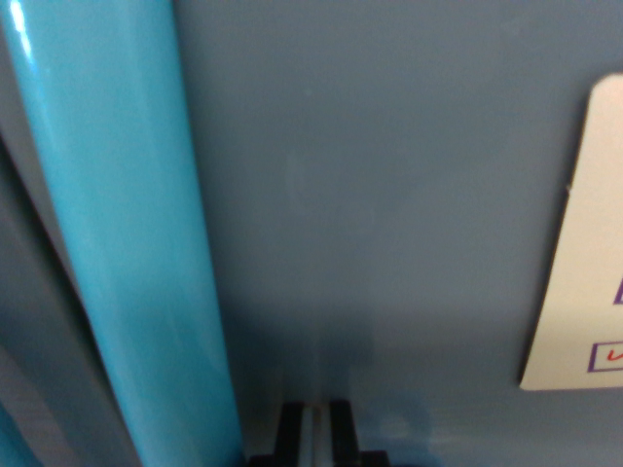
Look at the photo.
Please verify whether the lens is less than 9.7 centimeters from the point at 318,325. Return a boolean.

false

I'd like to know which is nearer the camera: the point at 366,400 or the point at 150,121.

point at 150,121

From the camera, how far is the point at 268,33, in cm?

10.8

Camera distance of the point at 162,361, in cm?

12.2

